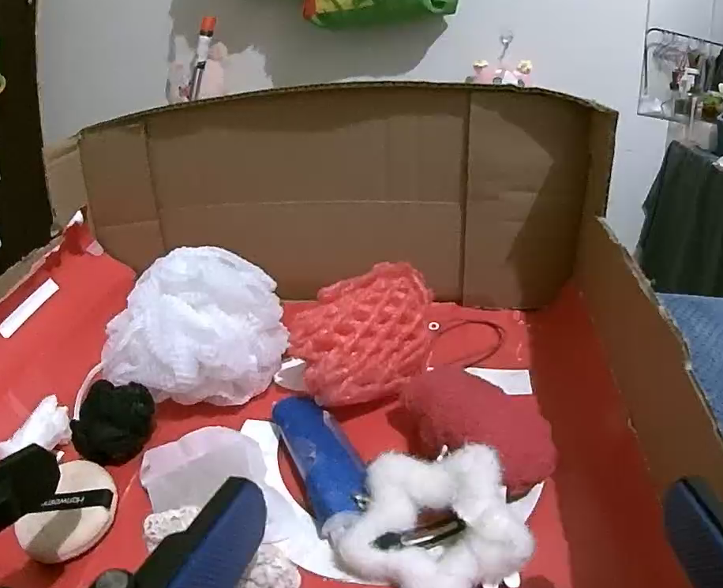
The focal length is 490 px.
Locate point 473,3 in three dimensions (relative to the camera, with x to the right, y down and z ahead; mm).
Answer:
(220, -676, 950)

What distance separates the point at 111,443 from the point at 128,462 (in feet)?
0.046

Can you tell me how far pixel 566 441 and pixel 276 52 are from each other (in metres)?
1.160

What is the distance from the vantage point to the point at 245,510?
99 mm

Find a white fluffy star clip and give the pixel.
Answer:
(434, 526)

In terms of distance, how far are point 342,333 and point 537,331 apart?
12.9 centimetres

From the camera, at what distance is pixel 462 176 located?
0.271m

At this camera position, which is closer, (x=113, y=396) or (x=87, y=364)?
(x=113, y=396)

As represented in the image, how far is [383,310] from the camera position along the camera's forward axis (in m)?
0.218

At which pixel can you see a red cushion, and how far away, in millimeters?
(481, 427), 168 millimeters

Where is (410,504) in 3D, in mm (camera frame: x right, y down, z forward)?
(15, 72, 154)

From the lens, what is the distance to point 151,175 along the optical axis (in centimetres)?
31.0

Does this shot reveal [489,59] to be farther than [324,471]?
Yes

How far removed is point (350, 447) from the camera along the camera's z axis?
188mm

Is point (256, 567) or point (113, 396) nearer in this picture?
point (256, 567)

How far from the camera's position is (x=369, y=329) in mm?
213

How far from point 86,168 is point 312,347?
25.1 centimetres

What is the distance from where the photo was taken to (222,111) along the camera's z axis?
0.924 feet

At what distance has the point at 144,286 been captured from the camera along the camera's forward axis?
0.225m
